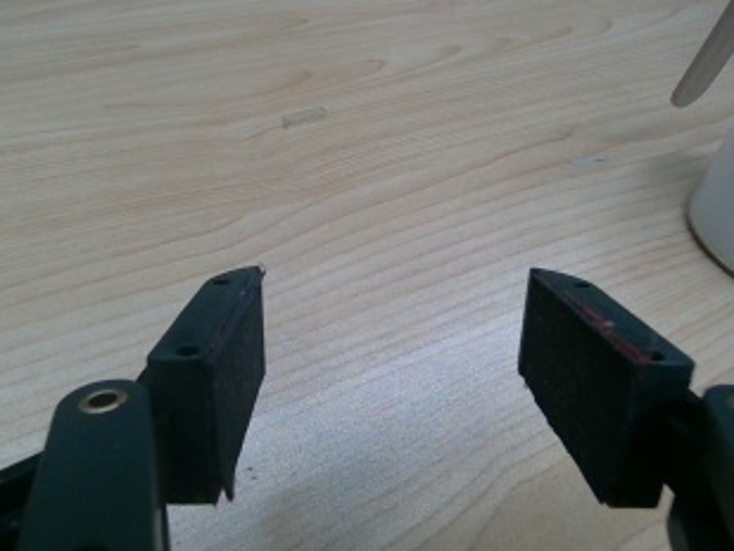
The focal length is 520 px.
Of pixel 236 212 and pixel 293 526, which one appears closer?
pixel 293 526

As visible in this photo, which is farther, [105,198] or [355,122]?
[355,122]

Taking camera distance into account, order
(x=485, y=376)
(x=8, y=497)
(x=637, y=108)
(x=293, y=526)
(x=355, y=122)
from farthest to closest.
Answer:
(x=637, y=108) → (x=355, y=122) → (x=485, y=376) → (x=293, y=526) → (x=8, y=497)

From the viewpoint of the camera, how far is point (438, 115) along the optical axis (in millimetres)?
242

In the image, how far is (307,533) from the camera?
115mm

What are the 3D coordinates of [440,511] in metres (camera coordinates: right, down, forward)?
(0.017, 0.056, 0.121)

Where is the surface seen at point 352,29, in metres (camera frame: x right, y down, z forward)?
(-0.008, -0.143, 0.300)

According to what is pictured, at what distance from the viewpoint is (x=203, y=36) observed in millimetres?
280

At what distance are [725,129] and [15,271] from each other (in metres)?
0.308

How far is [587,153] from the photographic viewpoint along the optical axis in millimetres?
230

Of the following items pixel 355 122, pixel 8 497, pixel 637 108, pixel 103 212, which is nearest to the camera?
pixel 8 497

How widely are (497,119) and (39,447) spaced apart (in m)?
0.219

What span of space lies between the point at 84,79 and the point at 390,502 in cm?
23.6

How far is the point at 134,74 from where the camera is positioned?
24.7 cm

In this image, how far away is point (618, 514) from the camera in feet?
0.410

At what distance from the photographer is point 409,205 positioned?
7.73 inches

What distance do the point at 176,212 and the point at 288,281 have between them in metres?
0.053

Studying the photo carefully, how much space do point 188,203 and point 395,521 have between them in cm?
13.0

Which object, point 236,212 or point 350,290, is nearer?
point 350,290

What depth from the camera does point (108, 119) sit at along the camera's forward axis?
220mm

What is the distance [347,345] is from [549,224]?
0.312ft

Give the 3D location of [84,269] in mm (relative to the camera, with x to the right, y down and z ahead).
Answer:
(-91, -2, 162)

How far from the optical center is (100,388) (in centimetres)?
6.7
